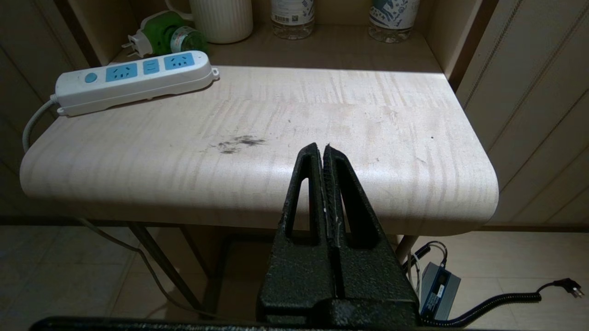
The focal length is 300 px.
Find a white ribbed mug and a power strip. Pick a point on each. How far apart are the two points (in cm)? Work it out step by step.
White ribbed mug: at (222, 17), depth ≈ 44.1 cm
Power strip: at (93, 88), depth ≈ 32.8 cm
Offset in the image plane ≈ 17.6 cm
Depth offset = 44.1 − 32.8 = 11.3 cm
Straight-line distance = √(offset in the image plane² + depth offset²) = √(17.6² + 11.3²) = 20.9 cm
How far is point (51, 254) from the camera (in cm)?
106.4
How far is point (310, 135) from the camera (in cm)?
32.6
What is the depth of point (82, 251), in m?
1.072
